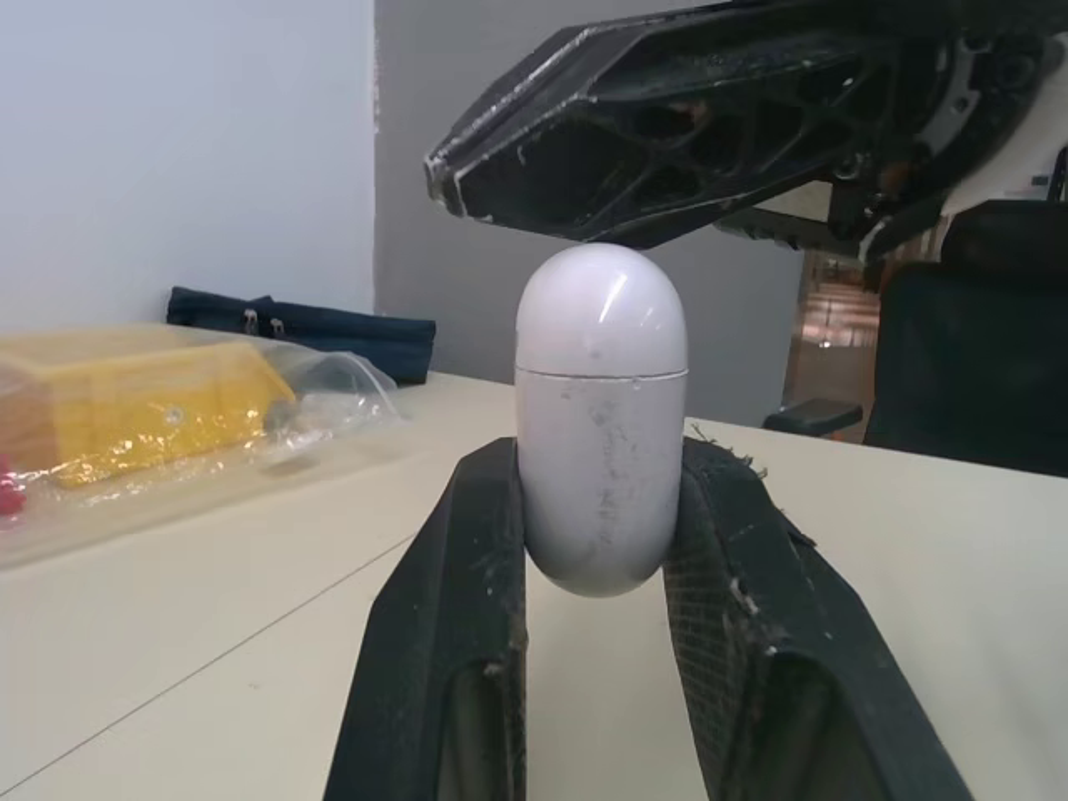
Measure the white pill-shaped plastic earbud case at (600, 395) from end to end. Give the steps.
True size ≈ 4.3 cm
Edges: (600, 244), (600, 596)
Size in pixels = 596 − 244 = 352 px
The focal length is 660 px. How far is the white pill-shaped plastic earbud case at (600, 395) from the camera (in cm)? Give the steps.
Depth = focal length × true size / size in pixels = 660 × 4.3 / 352 = 8.1 cm
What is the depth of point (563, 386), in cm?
7.5
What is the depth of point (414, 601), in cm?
6.5
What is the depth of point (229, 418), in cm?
44.1
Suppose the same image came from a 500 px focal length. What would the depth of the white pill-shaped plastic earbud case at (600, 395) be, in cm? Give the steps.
Depth = focal length × true size / size in pixels = 500 × 4.3 / 352 = 6.1 cm
